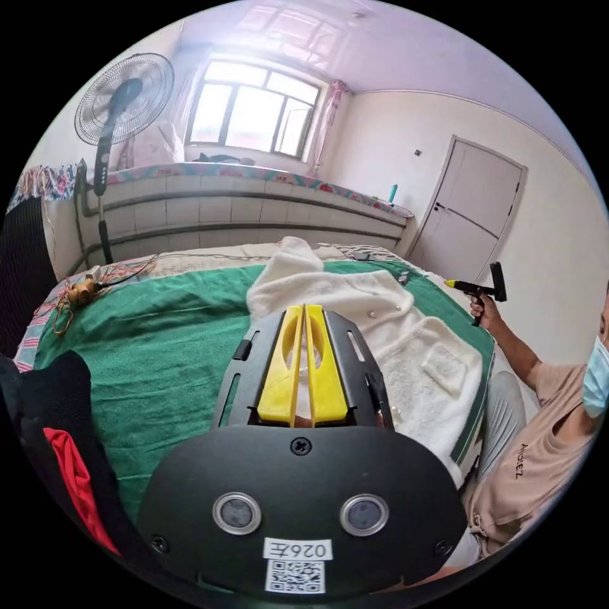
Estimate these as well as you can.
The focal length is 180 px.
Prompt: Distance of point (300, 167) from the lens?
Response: 2.796 meters.

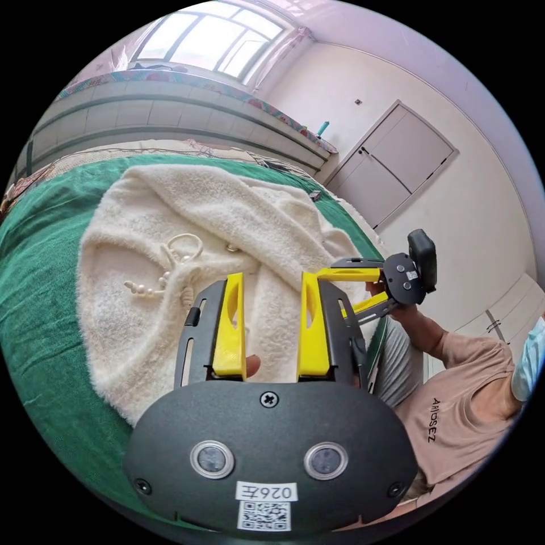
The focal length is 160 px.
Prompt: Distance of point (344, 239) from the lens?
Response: 0.458 meters.

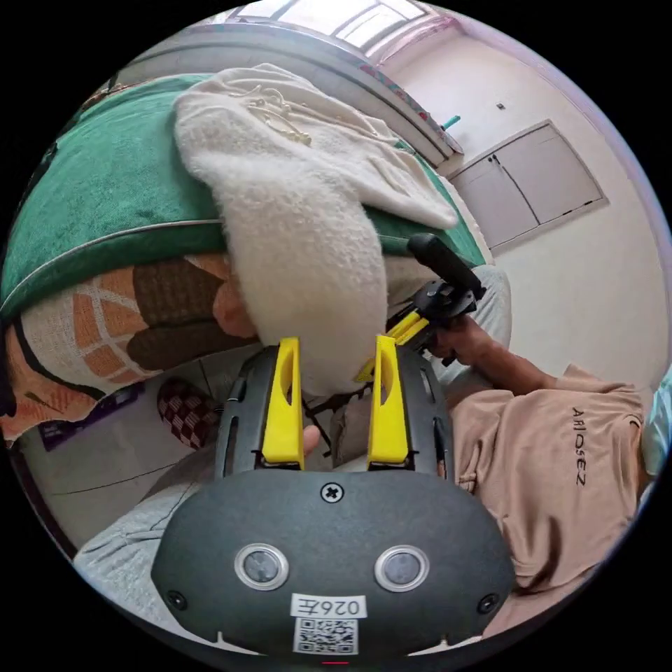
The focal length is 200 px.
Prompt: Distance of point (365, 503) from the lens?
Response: 0.043 meters.

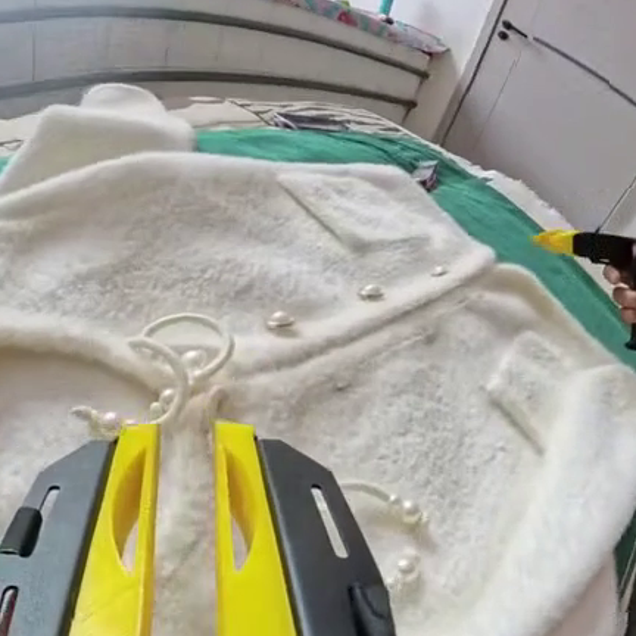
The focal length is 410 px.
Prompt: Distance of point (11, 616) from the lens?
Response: 0.045 meters.

